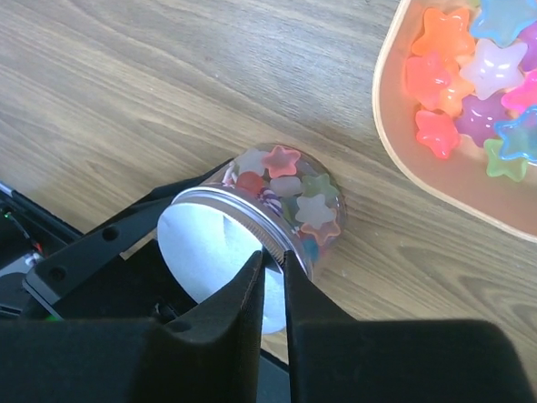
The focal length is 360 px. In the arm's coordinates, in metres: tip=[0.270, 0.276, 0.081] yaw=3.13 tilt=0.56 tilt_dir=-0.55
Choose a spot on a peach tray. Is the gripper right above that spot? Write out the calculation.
Peach tray: at (534, 208)
Where the gripper would land: (298, 227)
Offset right in the picture ≈ 0.089 m
Offset up in the picture ≈ 0.027 m
Picture right, in the arm's axes = (cos(yaw), sin(yaw)) = (cos(3.13), sin(3.13)) = (-1.000, 0.012)
Picture up, in the arm's axes = (-sin(yaw), cos(yaw)) = (-0.012, -1.000)
Move = offset right × picture right + offset up × picture up = 0.089 × (-1.000, 0.012) + 0.027 × (-0.012, -1.000) = (-0.089, -0.026) m
Goal = tip + move = (0.270, 0.276) + (-0.089, -0.026) = (0.181, 0.250) m
Distance to move = √((-0.089)² + (-0.026)²) = 0.093 m
Lined up (within 0.02 m)? 0.093 ≥ 0.02, so no
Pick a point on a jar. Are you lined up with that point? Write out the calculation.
Jar: at (273, 199)
Where the gripper would land: (298, 227)
Offset right in the picture ≈ -0.012 m
Offset up in the picture ≈ 0.012 m
Picture right, in the arm's axes = (cos(yaw), sin(yaw)) = (cos(3.13), sin(3.13)) = (-1.000, 0.012)
Picture up, in the arm's axes = (-sin(yaw), cos(yaw)) = (-0.012, -1.000)
Move = offset right × picture right + offset up × picture up = -0.012 × (-1.000, 0.012) + 0.012 × (-0.012, -1.000) = (0.012, -0.012) m
Goal = tip + move = (0.270, 0.276) + (0.012, -0.012) = (0.282, 0.264) m
Distance to move = √(0.012² + (-0.012)²) = 0.017 m
Lined up (within 0.02 m)? 0.017 < 0.02, so yes
